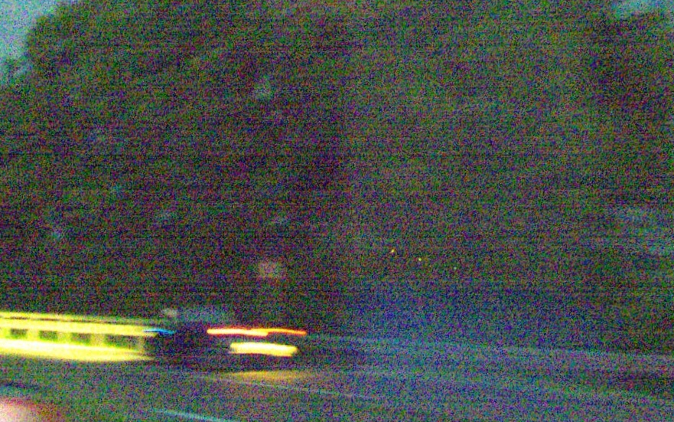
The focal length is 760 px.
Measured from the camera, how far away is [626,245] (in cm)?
1702

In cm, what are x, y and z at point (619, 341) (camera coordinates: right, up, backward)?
(634, -288, -1734)

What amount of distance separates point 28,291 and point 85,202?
37.3ft

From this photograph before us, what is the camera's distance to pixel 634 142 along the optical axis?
16.7m

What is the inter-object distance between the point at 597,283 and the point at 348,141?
679 cm

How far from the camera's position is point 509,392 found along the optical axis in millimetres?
13052

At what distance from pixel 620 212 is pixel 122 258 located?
18.6 metres

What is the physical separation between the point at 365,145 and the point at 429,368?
5853mm

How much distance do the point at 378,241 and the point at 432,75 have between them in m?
18.9

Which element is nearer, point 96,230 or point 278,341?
point 278,341

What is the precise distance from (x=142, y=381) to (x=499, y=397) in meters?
6.00

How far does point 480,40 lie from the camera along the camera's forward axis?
2347mm

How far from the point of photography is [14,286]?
119 ft

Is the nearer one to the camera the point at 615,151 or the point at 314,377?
the point at 314,377

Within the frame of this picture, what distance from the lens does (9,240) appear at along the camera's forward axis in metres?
35.3

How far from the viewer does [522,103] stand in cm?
1511

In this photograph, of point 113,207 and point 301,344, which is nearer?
point 301,344

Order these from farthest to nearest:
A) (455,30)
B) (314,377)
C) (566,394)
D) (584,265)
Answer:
(584,265)
(314,377)
(566,394)
(455,30)

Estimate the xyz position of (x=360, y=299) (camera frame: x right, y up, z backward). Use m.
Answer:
(0.70, -2.58, -22.68)

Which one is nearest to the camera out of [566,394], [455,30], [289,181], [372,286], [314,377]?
[455,30]

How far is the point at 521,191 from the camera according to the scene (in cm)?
1770

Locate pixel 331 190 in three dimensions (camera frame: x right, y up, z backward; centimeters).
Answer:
(-19, 60, -2383)

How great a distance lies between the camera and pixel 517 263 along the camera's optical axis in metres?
17.7
